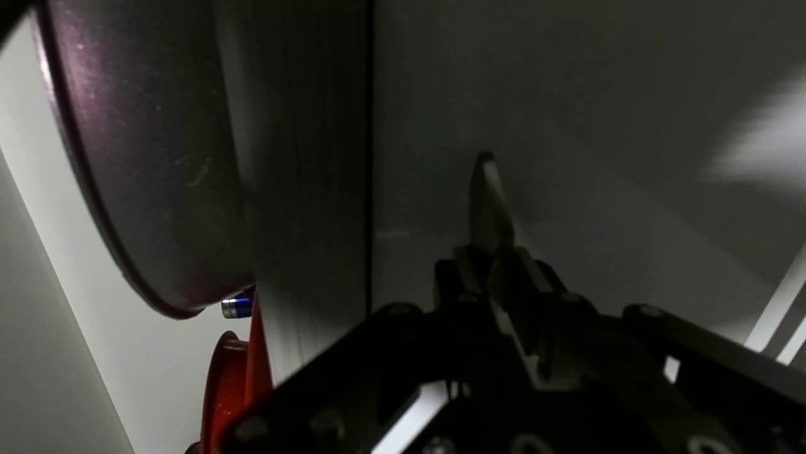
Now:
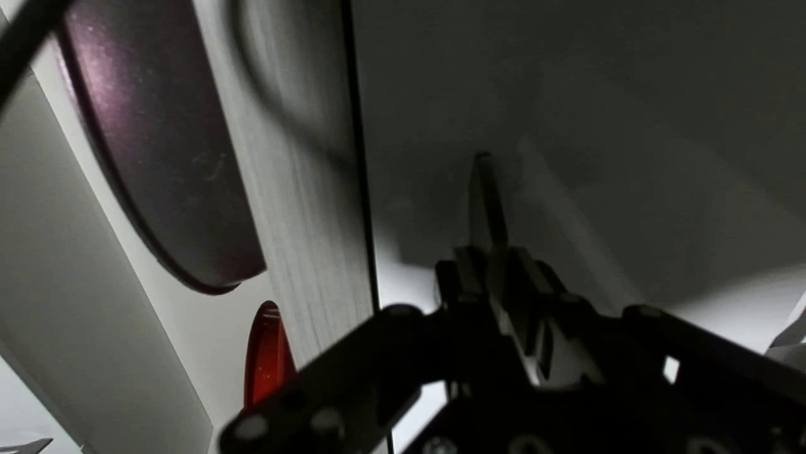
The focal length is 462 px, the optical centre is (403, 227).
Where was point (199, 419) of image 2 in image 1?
out of view
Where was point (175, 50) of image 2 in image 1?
[170, 41]
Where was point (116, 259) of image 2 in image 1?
[45, 289]
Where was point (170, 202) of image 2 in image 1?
[145, 207]
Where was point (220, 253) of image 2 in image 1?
[192, 269]
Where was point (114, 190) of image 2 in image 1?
[83, 190]
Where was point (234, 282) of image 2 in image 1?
[200, 307]
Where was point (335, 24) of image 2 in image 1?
[359, 18]
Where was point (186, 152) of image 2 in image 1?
[169, 153]
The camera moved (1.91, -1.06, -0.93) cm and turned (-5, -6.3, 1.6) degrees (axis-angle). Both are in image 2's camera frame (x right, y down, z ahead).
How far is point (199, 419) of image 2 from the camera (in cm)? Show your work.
Match in image 1: out of view, so can't triangulate
Estimated depth ≈ 114.7 cm
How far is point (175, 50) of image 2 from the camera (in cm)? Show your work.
Match in image 1: (170, 41)
Lens distortion: small
With the camera's turn undone = (170, 41) rotated by (5, 6.3, -1.6) degrees = (218, 9)
Shift in x = 218 - 175 = 43 px
Pixels from centre = 218 - 403 = -185 px
Depth = (focal length × move right - pixels from centre × move ahead) / shift = (462 × 1.91 - (-185) × (-0.93)) / 43 = (882.42 - 172.05) / 43 = 710.37 / 43 = 16.5 cm
